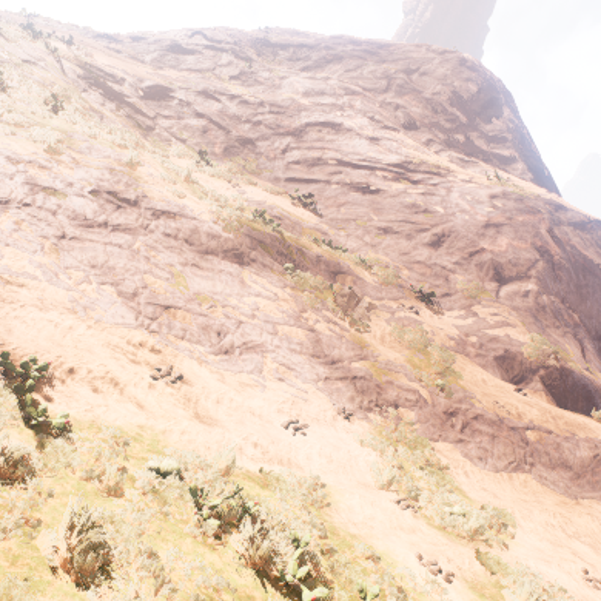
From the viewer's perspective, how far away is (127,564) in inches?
170

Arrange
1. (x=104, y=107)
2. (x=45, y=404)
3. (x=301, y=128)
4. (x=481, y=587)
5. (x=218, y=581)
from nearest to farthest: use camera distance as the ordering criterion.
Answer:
1. (x=218, y=581)
2. (x=45, y=404)
3. (x=481, y=587)
4. (x=104, y=107)
5. (x=301, y=128)

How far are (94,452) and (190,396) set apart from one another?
2966 mm

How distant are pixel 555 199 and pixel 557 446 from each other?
17.7m

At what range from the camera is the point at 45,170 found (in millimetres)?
12245

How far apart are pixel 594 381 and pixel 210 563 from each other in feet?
55.2

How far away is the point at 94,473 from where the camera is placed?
18.0ft

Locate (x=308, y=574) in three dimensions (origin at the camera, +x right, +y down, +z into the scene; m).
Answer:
(0.09, 3.23, 5.60)

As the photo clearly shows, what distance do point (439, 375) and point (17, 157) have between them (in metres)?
12.4

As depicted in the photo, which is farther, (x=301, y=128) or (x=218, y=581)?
(x=301, y=128)

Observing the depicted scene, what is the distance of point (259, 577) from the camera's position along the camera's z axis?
515 cm

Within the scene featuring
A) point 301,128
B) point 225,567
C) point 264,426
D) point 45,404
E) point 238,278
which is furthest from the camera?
point 301,128

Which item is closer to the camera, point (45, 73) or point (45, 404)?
point (45, 404)

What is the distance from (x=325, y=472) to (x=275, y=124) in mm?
22310

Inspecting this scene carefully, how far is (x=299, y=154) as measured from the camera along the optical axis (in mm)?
25608

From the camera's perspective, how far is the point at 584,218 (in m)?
27.0

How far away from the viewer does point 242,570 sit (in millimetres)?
5133

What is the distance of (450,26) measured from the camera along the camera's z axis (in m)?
87.9

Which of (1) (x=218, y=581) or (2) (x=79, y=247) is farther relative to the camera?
(2) (x=79, y=247)

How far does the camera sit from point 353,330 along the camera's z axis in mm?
14043

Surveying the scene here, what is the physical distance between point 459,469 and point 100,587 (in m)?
9.01

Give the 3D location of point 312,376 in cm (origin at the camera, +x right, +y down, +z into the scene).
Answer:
(22, 183, 1160)

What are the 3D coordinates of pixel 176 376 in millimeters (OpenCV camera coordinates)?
(-2420, 1491, 9195)
